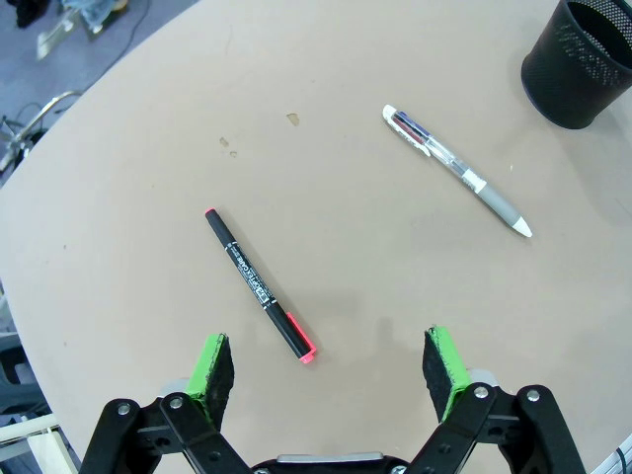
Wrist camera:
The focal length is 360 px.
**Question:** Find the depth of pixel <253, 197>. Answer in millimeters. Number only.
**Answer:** 264

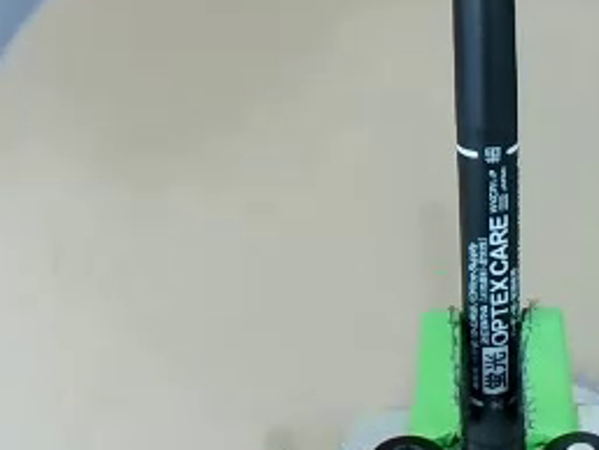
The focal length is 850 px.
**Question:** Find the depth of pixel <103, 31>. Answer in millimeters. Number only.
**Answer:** 324

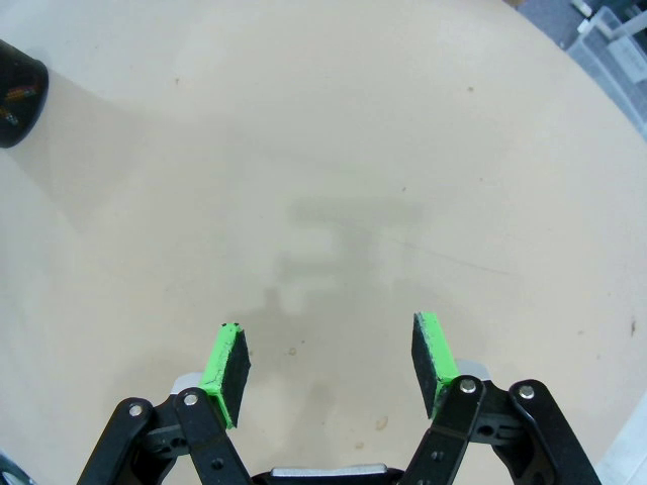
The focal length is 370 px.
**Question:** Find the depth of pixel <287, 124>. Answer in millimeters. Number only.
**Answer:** 213

